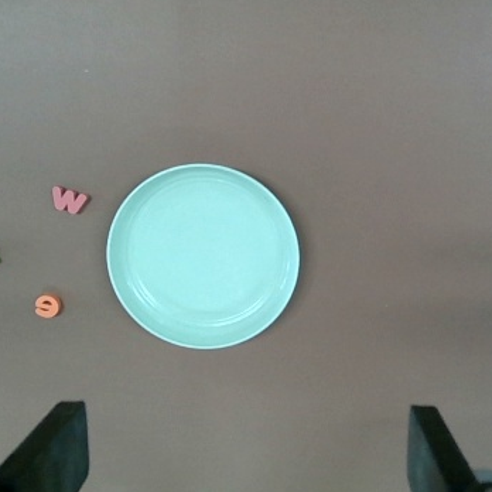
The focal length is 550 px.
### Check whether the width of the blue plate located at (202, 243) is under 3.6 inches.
no

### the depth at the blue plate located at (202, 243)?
23.0 inches

